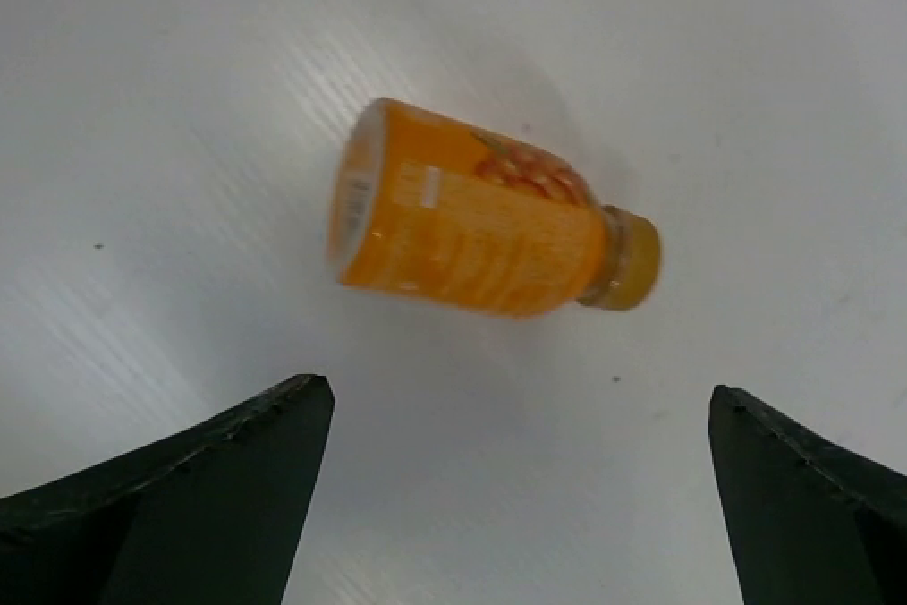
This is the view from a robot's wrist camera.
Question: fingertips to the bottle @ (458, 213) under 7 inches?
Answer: yes

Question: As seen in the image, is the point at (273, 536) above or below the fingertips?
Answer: below

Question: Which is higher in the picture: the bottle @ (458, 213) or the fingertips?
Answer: the bottle @ (458, 213)

